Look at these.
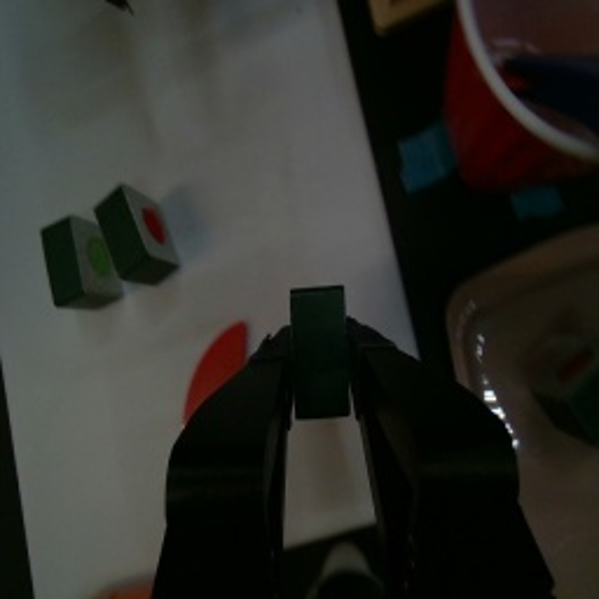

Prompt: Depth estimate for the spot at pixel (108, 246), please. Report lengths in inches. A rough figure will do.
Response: Approximately 8 in.

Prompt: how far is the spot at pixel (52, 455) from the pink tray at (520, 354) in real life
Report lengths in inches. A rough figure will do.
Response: Approximately 11 in.

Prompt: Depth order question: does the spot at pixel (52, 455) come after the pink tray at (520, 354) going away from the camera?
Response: Yes.

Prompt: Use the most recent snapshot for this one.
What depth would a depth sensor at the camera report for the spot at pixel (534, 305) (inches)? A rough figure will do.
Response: Approximately 8 in.

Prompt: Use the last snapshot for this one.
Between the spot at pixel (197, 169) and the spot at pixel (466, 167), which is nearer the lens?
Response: The spot at pixel (466, 167).

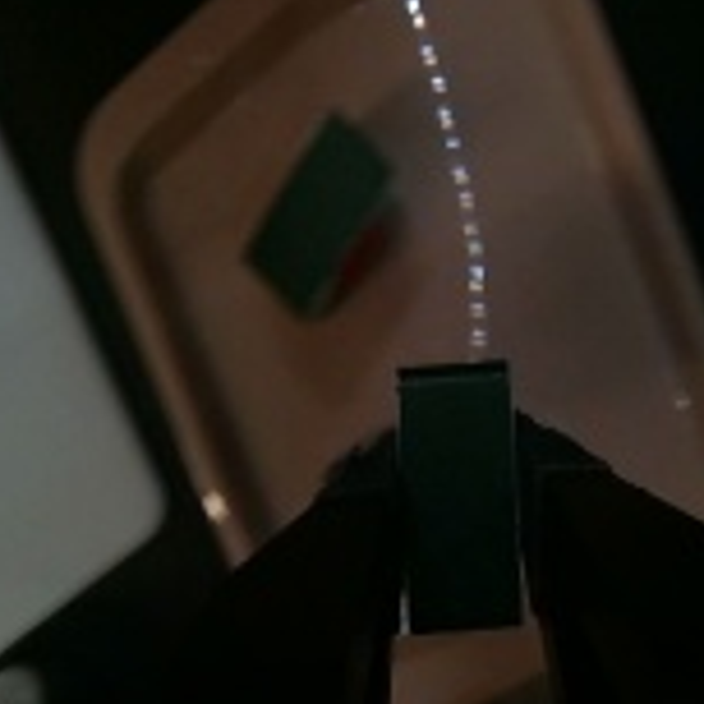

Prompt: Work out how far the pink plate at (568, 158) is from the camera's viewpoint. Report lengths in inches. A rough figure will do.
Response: Approximately 8 in.

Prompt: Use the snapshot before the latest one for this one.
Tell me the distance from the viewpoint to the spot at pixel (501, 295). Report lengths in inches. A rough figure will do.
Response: Approximately 8 in.

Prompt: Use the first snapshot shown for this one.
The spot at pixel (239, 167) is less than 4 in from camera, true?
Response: No.

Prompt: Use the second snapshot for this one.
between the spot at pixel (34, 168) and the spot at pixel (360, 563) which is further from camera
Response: The spot at pixel (34, 168).

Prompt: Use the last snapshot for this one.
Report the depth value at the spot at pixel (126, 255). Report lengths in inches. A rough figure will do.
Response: Approximately 8 in.

